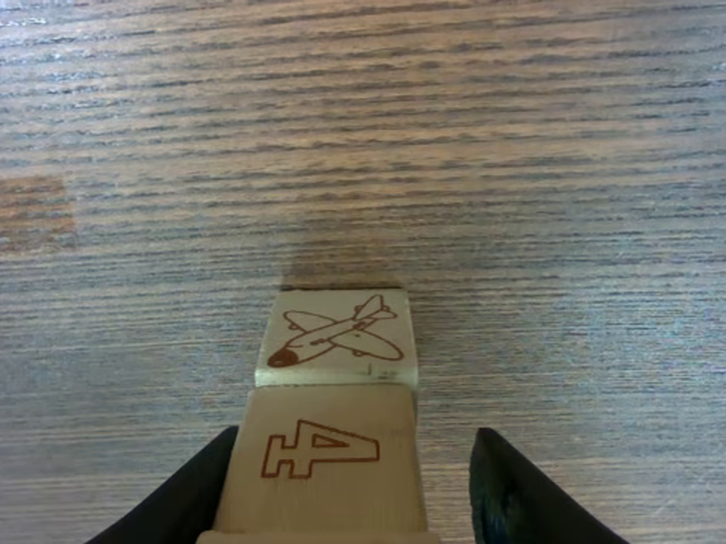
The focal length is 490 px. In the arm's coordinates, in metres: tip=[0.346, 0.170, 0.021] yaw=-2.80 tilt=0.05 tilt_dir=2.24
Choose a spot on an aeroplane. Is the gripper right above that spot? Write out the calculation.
Aeroplane: pixel (335, 336)
Where the gripper would land: (359, 349)
Gap right in the image ~ -0.005 m
Gap up in the image ~ 0.018 m
Image right, in the arm's axes = (cos(yaw), sin(yaw)) = (cos(-2.80), sin(-2.80)) = (-0.942, -0.335)
Image up, in the arm's axes = (-sin(yaw), cos(yaw)) = (0.335, -0.942)
Move = gap right * image right + gap up * image up = -0.005 * (-0.942, -0.335) + 0.018 * (0.335, -0.942) = (0.011, -0.015) m
Target = tip + move = (0.346, 0.170) + (0.011, -0.015) = (0.357, 0.155) m
Distance to move = sqrt(0.011**2 + (-0.015)**2) = 0.019 m
Lined up (within 0.02 m)? 0.019 < 0.02, so yes
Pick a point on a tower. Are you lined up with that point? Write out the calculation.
Tower: pixel (328, 401)
Where the gripper would land: (359, 349)
Gap right in the image ~ -0.005 m
Gap up in the image ~ 0.016 m (measured in the arm's xy plane; from this camera angle, the point appears below the landing spot)
Image right, in the arm's axes = (cos(yaw), sin(yaw)) = (cos(-2.80), sin(-2.80)) = (-0.942, -0.335)
Image up, in the arm's axes = (-sin(yaw), cos(yaw)) = (0.335, -0.942)
Move = gap right * image right + gap up * image up = -0.005 * (-0.942, -0.335) + 0.016 * (0.335, -0.942) = (0.010, -0.013) m
Target = tip + move = (0.346, 0.170) + (0.010, -0.013) = (0.356, 0.157) m
Distance to move = sqrt(0.010**2 + (-0.013)**2) = 0.016 m
Lined up (within 0.02 m)? 0.016 < 0.02, so yes
